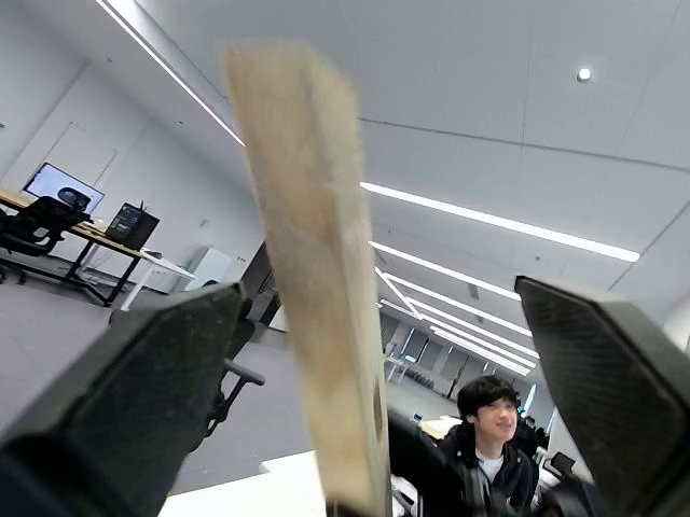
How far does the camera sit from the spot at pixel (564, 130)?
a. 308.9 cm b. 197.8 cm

b

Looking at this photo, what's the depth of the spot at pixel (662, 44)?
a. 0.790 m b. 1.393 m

b

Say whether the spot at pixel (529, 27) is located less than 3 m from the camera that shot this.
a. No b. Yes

b

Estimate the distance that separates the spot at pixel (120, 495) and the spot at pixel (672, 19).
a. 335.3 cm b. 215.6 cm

b

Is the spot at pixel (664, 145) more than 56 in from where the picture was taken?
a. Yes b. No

a

